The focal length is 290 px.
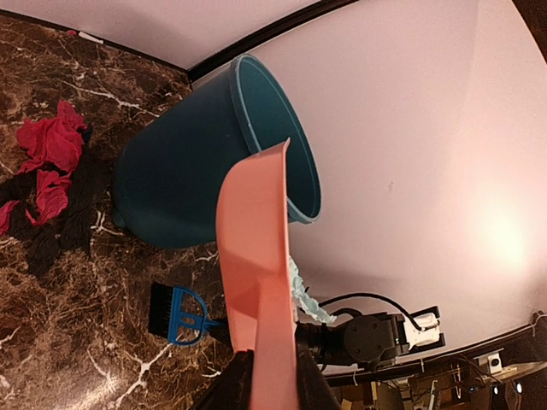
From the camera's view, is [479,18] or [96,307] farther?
[479,18]

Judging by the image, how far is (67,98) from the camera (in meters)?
0.376

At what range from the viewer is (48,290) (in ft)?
0.918

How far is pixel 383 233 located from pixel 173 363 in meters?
0.554

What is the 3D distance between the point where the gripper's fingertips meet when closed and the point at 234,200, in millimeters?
70

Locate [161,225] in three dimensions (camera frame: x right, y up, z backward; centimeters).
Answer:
(-14.1, -2.7, -37.7)

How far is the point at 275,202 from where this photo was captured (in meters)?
0.121

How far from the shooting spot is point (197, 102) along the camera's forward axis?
32.0 cm

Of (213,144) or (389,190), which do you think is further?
(389,190)

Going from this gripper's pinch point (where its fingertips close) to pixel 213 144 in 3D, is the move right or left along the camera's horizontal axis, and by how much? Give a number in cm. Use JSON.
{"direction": "left", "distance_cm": 5.8}

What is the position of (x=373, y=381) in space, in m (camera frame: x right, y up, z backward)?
(0.312, -0.514, -0.714)

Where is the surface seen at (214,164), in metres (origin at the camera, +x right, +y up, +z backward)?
(-0.055, 0.044, -0.306)

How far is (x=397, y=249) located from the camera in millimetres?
680

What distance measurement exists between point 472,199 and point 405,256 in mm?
224

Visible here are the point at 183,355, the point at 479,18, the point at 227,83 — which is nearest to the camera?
the point at 227,83

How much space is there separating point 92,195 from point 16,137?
14.0 cm

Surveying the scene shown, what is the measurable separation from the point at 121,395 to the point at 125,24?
669 millimetres

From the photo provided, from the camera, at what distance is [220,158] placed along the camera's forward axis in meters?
0.300

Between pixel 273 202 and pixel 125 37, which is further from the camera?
pixel 125 37

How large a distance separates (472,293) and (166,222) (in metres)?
0.742

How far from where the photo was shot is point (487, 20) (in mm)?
500

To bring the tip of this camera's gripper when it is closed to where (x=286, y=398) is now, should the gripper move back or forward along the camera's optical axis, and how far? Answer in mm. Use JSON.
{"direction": "back", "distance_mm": 28}

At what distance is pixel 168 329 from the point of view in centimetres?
37.2

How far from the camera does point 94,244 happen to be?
14.44 inches

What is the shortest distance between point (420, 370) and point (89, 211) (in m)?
0.868

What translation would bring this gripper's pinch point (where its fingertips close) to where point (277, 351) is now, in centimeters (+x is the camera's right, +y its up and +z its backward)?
(0.1, 0.9, 0.9)

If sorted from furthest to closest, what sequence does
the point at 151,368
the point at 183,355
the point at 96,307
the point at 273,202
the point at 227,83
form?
the point at 183,355, the point at 151,368, the point at 96,307, the point at 227,83, the point at 273,202
